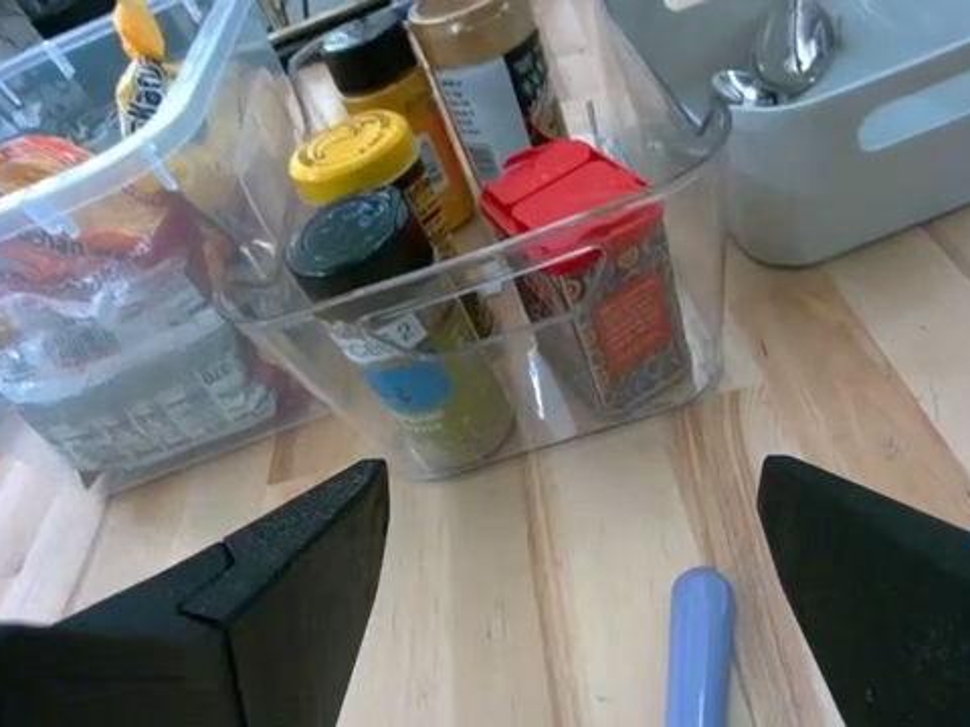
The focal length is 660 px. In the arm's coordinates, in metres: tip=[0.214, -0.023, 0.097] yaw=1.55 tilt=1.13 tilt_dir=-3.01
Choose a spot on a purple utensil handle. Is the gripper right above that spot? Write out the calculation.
Purple utensil handle: pixel (702, 627)
Going straight down, the gripper lands at: (666, 687)
Gap right in the picture ≈ 0.013 m
Gap up in the picture ≈ 0.014 m
Picture right, in the arm's axes = (cos(yaw), sin(yaw)) = (cos(1.55), sin(1.55)) = (0.021, 1.000)
Picture up, in the arm's axes = (-sin(yaw), cos(yaw)) = (-1.000, 0.021)
Move = gap right * picture right + gap up * picture up = 0.013 * (0.021, 1.000) + 0.014 * (-1.000, 0.021) = (-0.014, 0.013) m
New position = tip + move = (0.214, -0.023) + (-0.014, 0.013) = (0.200, -0.010) m
Length of the move = sqrt((-0.014)^2 + 0.013^2) = 0.019 m
Lined up (within 0.02 m)? 0.019 < 0.02, so yes
